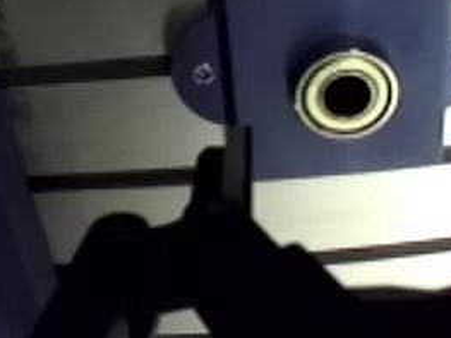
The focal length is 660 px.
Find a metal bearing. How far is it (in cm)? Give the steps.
Position in the image: (347, 84)
Edges: (295, 94), (398, 94)
Size in the image = 398 - 295 = 103 px
Real size ≈ 3.5 cm
Depth = focal length * real size / size in the image = 660 * 3.5 / 103 = 22.4 cm
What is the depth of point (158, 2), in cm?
23.4
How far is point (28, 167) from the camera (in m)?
0.264
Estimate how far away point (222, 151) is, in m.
0.158
